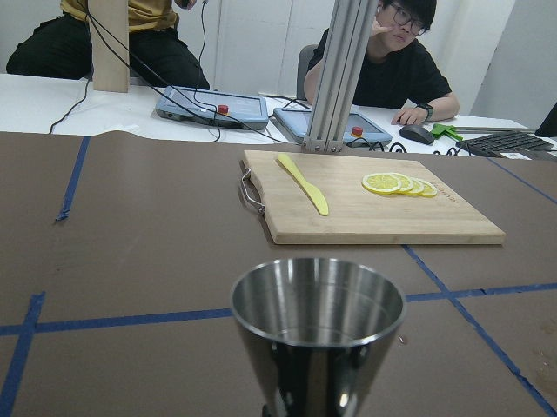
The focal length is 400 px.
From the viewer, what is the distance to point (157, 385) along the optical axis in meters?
0.294

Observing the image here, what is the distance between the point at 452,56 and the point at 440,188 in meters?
2.149

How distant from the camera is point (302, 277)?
0.144 metres

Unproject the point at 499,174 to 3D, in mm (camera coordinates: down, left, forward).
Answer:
(-73, -441, 811)

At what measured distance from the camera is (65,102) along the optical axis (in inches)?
40.69

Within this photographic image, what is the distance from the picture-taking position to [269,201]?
51.6cm

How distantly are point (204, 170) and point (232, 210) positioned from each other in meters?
0.116

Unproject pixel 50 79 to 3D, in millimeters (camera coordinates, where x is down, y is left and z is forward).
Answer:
(-384, 667, 1176)

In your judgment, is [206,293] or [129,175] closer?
[206,293]

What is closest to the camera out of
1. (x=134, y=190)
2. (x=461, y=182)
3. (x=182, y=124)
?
(x=134, y=190)

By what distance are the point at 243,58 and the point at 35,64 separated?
1455mm

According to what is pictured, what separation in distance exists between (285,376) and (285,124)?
3.401ft

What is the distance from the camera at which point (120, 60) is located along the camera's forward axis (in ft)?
3.703

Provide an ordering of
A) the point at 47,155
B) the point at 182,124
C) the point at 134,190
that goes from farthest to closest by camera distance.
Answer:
1. the point at 182,124
2. the point at 47,155
3. the point at 134,190

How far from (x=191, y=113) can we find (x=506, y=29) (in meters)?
1.955

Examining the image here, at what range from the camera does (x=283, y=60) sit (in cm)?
258.2

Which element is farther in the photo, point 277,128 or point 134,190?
point 277,128

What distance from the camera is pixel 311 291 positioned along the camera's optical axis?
144mm

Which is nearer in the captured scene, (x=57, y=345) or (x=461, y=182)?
(x=57, y=345)

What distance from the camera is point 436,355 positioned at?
1.193 feet

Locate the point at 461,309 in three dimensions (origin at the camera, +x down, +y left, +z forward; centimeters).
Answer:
(10.4, -19.2, 42.5)

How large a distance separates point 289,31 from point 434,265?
233.1 centimetres

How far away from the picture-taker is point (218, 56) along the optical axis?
2.437 meters
